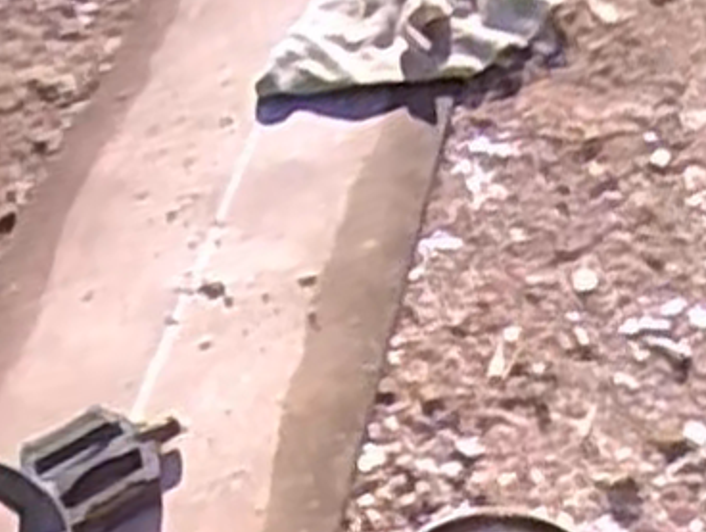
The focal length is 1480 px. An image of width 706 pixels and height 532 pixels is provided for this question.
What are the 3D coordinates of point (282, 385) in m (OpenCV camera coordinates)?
(-0.046, 0.078, 0.973)

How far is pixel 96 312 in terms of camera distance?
1038 mm

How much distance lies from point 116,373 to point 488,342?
0.814 feet

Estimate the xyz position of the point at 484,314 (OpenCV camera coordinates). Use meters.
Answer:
(0.090, 0.033, 1.006)

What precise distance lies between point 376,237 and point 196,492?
24.1 cm

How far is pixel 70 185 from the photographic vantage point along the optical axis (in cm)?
114.7

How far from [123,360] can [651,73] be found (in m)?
0.477

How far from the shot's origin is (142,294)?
1033mm

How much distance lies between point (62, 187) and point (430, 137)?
0.287m

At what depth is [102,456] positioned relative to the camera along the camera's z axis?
0.930 meters

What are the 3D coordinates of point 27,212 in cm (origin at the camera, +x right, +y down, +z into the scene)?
(-24.9, -4.1, 113.9)

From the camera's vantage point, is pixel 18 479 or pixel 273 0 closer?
pixel 18 479

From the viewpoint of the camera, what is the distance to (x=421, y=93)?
3.808ft

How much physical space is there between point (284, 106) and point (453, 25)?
153mm

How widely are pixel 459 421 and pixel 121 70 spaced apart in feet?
1.551

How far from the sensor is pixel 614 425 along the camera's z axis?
933 mm

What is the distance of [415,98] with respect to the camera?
1153 mm

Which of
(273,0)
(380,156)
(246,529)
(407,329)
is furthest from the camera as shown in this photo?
(273,0)

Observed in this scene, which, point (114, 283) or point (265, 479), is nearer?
point (265, 479)

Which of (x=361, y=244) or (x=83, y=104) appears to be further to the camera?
(x=83, y=104)

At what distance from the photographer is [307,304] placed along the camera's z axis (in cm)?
101.9

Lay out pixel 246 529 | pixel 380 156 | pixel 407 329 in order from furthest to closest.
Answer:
pixel 380 156 > pixel 407 329 > pixel 246 529

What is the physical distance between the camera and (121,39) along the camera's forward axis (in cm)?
126.9
